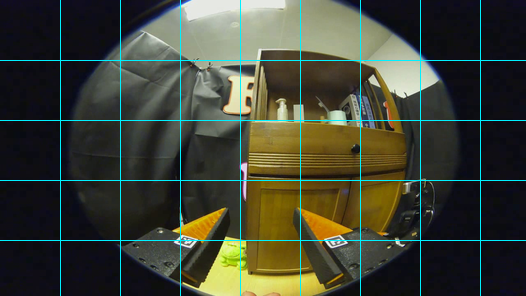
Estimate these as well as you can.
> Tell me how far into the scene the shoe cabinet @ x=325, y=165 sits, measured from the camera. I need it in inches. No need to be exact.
12
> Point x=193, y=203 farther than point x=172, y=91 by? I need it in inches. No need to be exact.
3
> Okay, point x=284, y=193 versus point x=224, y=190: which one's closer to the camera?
point x=284, y=193
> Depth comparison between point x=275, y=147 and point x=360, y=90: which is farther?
point x=360, y=90
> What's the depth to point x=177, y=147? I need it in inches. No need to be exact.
21
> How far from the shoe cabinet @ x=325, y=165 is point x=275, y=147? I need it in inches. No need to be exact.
5
